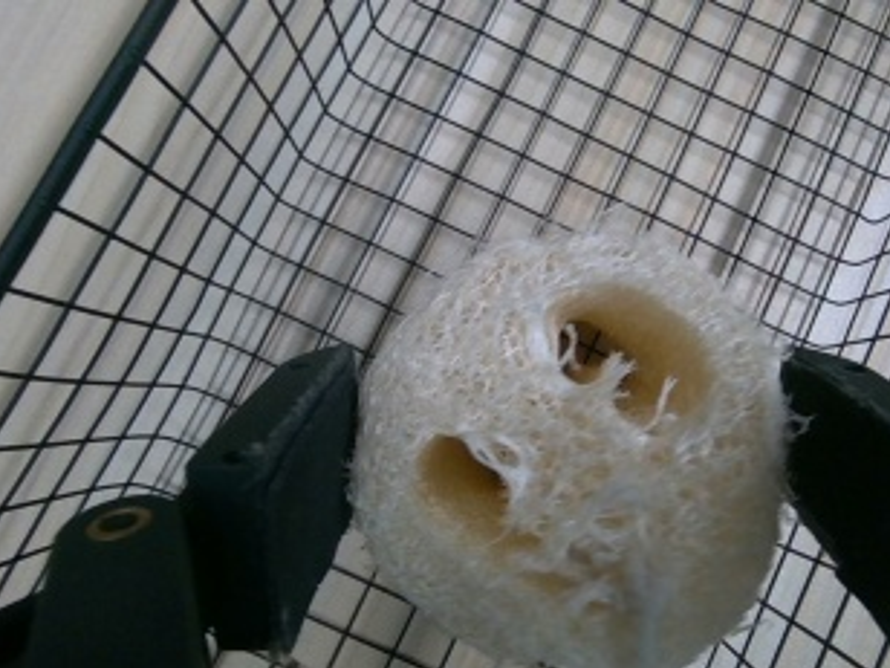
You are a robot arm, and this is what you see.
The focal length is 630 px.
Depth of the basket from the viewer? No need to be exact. 178 millimetres
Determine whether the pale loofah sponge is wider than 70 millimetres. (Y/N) N
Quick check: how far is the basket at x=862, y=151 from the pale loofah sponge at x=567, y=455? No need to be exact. 154 millimetres
